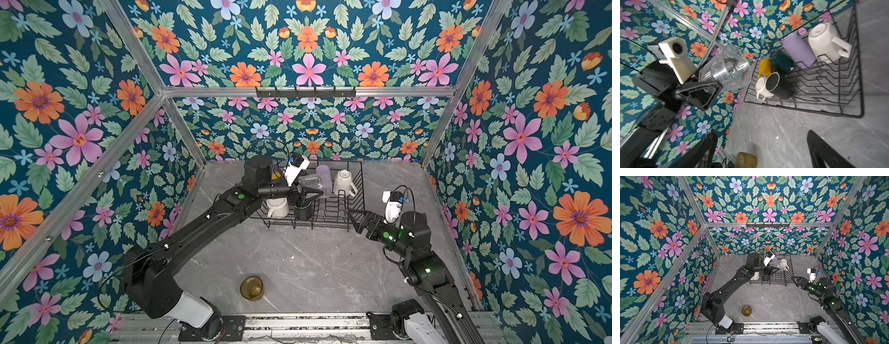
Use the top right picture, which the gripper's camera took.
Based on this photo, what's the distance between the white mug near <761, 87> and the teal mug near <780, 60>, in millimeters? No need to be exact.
143
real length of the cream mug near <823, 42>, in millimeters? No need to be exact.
128
